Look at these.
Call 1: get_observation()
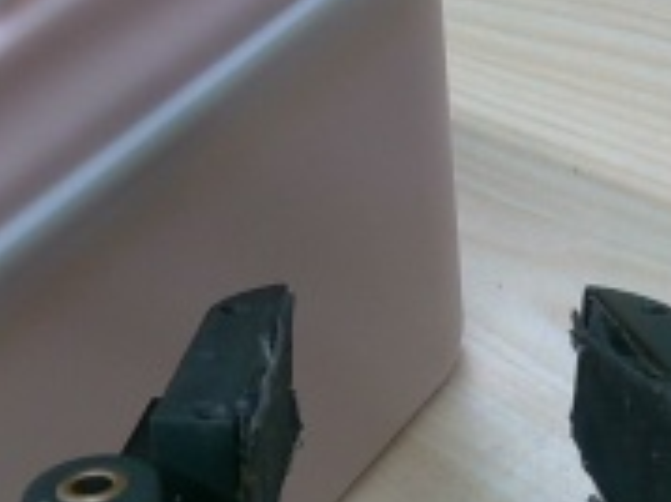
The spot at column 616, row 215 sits 9.6 inches from the camera.
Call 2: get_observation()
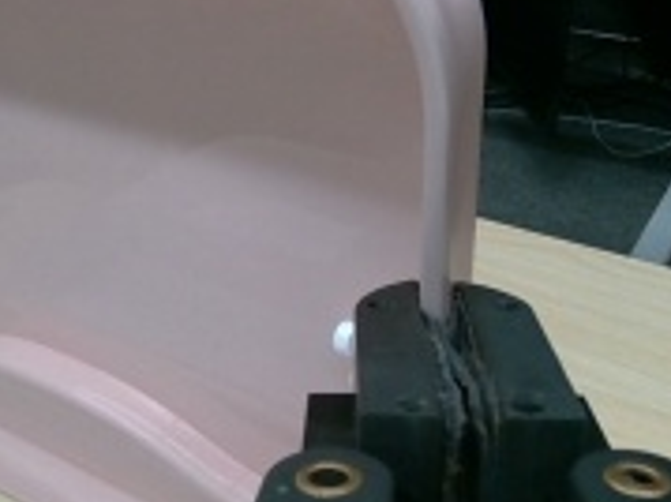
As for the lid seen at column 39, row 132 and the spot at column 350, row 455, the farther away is the lid seen at column 39, row 132.
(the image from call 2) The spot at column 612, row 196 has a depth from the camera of 67.2 inches.
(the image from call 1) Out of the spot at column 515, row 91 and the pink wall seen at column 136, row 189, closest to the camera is the pink wall seen at column 136, row 189.
